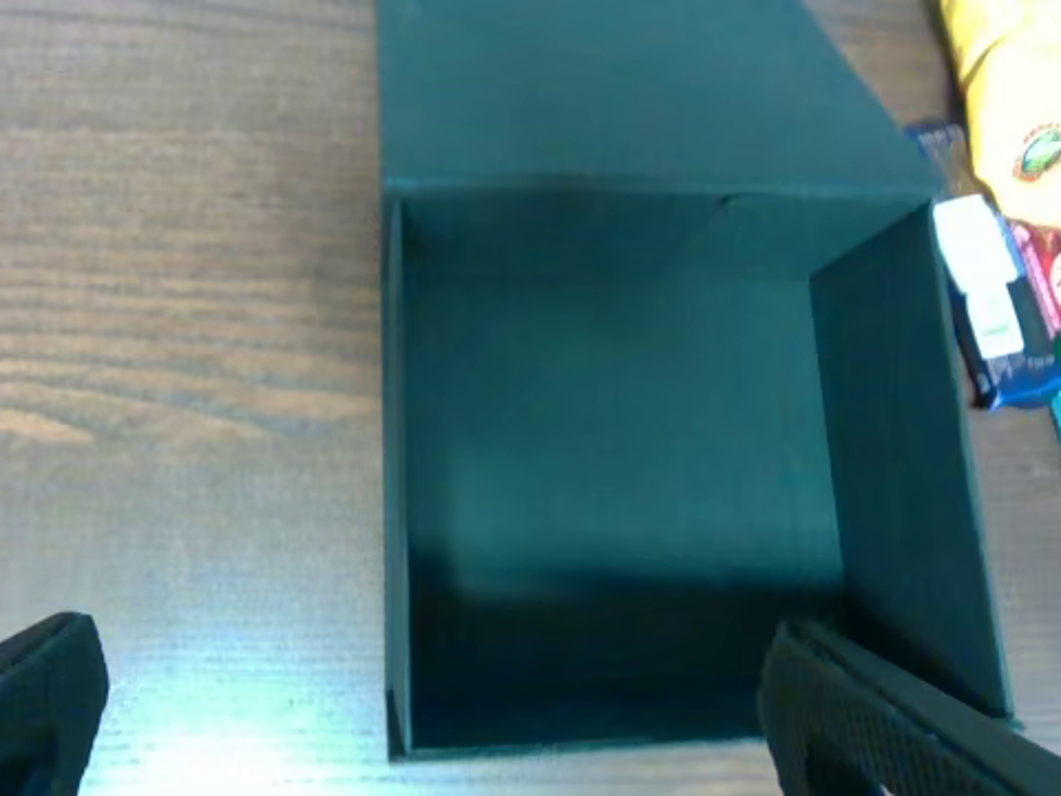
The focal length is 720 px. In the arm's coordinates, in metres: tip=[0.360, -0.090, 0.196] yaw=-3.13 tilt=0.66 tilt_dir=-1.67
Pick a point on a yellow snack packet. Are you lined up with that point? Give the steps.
Yellow snack packet: at (1037, 47)
Going straight down, the gripper lands at: (388, 590)
Gap right in the picture ≈ 0.288 m
Gap up in the picture ≈ 0.234 m
Picture right, in the arm's axes = (cos(yaw), sin(yaw)) = (cos(-3.13), sin(-3.13)) = (-1.000, -0.012)
Picture up, in the arm's axes = (-sin(yaw), cos(yaw)) = (0.012, -1.000)
Move = gap right · picture right + gap up · picture up = 0.288 · (-1.000, -0.012) + 0.234 · (0.012, -1.000) = (-0.285, -0.237) m
New position = tip + move = (0.360, -0.090) + (-0.285, -0.237) = (0.075, -0.327) m
Length of the move = √((-0.285)² + (-0.237)²) = 0.371 m
Lined up (within 0.02 m)? 0.371 ≥ 0.02, so no
